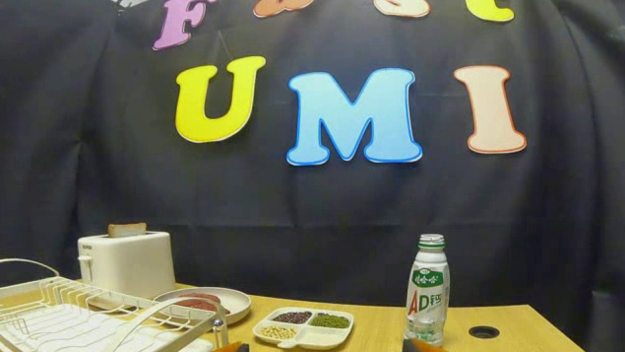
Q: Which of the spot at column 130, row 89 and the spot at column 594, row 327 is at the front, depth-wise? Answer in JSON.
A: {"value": "spot at column 594, row 327"}
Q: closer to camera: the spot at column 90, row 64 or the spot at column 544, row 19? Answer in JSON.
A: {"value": "spot at column 544, row 19"}
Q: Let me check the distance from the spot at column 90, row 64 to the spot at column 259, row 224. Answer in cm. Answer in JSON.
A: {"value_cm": 102.5}
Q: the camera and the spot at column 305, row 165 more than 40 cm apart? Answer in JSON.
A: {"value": true}
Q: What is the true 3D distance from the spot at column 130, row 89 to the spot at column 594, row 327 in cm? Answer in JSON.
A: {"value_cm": 165.4}
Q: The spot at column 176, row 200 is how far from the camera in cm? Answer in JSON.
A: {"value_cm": 90.0}
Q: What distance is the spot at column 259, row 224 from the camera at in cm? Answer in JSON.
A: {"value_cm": 84.1}
